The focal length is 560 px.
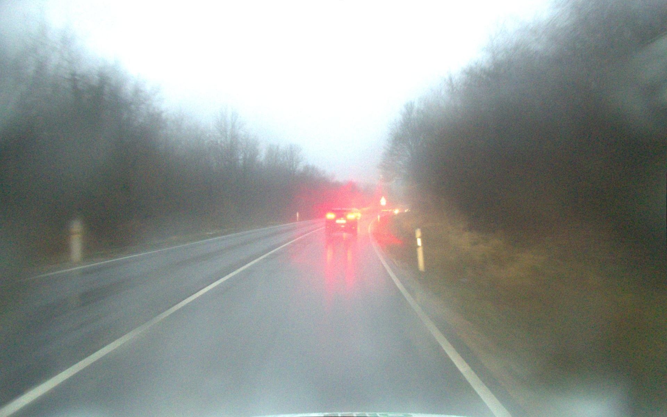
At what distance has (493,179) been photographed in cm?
2545

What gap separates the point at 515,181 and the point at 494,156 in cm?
254

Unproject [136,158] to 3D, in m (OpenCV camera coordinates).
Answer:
(-11.68, -2.52, 32.27)

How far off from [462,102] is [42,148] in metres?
18.8

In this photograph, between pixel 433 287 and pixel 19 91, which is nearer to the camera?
pixel 433 287

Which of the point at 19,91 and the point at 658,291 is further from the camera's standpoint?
the point at 19,91

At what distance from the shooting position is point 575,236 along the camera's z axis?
14695 mm

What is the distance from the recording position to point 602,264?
1165 cm

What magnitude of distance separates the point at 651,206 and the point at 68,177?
76.2 feet

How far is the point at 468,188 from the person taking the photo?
1148 inches

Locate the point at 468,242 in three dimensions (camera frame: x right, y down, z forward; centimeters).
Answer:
(474, 129, 2058)

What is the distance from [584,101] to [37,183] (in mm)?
25152

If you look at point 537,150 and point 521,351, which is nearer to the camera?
point 521,351

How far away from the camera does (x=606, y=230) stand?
1366 cm

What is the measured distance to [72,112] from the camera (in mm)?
31505

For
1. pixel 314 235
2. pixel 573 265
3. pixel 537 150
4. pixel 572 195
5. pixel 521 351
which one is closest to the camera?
pixel 521 351

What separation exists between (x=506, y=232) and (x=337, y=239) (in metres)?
12.2

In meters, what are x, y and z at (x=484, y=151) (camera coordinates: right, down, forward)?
(6.75, -2.35, 25.97)

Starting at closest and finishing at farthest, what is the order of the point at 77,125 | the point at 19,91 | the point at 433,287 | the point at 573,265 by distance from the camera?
the point at 433,287 < the point at 573,265 < the point at 19,91 < the point at 77,125

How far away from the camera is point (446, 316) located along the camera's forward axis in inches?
344

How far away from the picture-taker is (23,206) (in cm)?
2475

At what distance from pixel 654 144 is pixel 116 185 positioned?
31.1m

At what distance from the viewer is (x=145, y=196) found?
1556 inches
